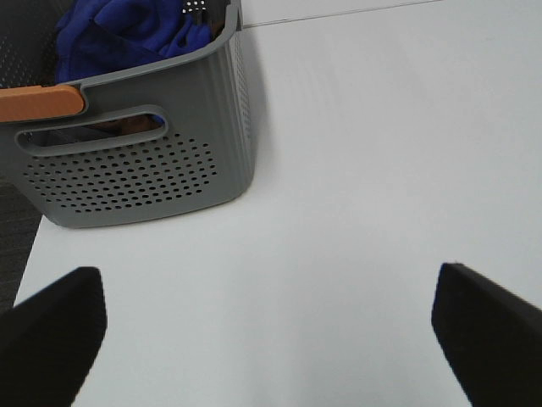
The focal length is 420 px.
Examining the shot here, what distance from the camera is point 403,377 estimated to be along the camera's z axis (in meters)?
0.332

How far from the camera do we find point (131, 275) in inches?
16.37

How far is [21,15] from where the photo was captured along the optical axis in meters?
0.506

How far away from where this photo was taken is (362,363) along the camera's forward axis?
342 mm

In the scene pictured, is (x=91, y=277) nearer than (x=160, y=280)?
Yes

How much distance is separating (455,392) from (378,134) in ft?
0.940

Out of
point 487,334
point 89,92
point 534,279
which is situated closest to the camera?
point 487,334

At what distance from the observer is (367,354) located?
346 mm

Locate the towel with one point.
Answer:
(127, 35)

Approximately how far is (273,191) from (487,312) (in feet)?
1.222

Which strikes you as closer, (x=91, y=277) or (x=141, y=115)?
(x=91, y=277)

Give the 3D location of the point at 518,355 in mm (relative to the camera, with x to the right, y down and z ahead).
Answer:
(51, 35, 86)

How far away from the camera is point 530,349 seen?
8.2 cm

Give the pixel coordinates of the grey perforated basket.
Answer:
(143, 170)

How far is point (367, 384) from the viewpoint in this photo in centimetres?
33.2

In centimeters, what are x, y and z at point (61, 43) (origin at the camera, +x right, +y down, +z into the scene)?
(-25.0, -16.9, 50.6)

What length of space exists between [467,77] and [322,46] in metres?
0.209

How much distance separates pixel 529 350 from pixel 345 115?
46.8cm

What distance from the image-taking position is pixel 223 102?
0.352m
